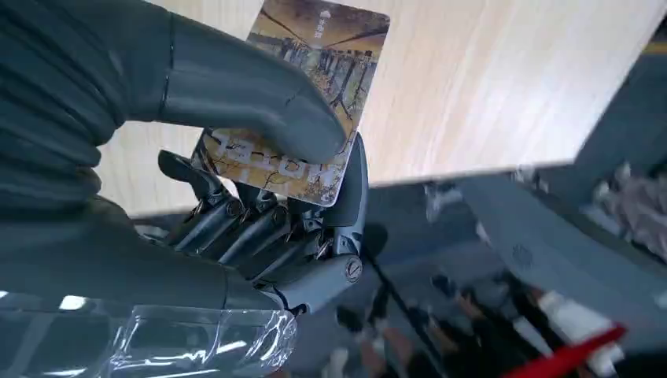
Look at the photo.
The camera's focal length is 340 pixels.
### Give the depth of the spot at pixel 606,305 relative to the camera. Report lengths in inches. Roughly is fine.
41 in

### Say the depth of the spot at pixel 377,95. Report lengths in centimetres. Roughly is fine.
28 cm

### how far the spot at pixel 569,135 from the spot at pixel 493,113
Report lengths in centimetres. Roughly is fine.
17 cm

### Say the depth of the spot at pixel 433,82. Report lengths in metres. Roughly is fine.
0.30 m

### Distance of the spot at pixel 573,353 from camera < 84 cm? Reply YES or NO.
NO

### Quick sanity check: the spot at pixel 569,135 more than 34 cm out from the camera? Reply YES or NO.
YES

